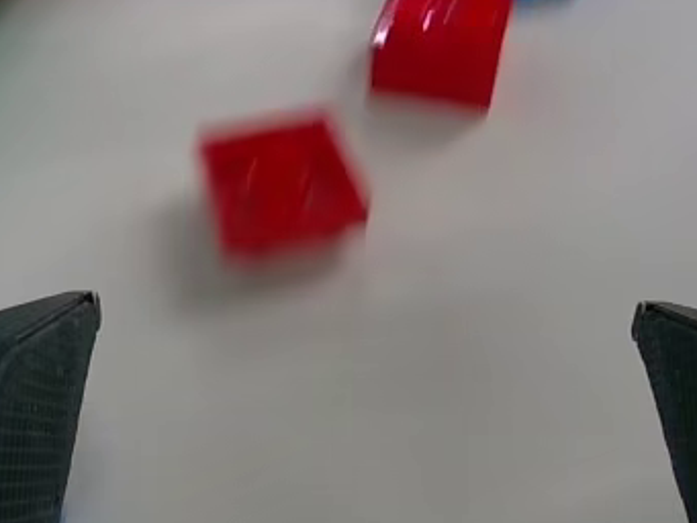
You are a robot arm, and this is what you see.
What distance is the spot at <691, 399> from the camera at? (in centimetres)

9.0cm

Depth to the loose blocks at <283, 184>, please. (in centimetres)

17.5cm

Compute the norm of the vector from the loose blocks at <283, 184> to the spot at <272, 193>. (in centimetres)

0.3cm

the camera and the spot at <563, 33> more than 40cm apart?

No

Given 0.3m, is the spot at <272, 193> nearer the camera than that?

Yes

